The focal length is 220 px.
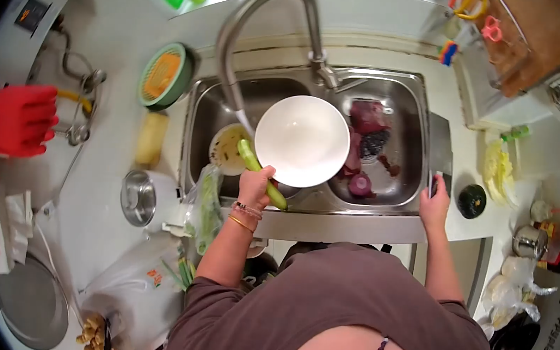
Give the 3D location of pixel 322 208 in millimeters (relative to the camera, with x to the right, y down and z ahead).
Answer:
(112, 89, 565)

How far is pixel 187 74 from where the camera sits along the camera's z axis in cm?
57.4

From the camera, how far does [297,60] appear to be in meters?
0.64

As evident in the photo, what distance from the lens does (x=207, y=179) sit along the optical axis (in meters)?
0.63

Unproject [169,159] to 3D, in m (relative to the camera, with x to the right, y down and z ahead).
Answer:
(-0.365, -0.049, 0.651)

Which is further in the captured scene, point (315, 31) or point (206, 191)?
point (206, 191)

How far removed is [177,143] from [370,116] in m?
0.63

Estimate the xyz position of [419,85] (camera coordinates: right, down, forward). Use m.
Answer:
(0.422, -0.275, 0.518)

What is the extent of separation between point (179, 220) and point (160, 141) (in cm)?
27.2

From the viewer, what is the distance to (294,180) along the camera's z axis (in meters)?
0.46

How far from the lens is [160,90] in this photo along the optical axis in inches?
24.05

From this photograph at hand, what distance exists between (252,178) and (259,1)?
32.4 centimetres

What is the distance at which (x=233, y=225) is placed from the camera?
40.0cm

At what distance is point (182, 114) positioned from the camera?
2.200 feet

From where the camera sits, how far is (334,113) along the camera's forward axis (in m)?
0.47

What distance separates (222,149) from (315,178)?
0.42 m

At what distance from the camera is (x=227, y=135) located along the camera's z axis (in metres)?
0.77

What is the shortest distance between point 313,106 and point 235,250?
1.152 feet

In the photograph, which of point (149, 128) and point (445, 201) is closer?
point (445, 201)

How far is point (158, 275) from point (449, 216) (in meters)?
0.93
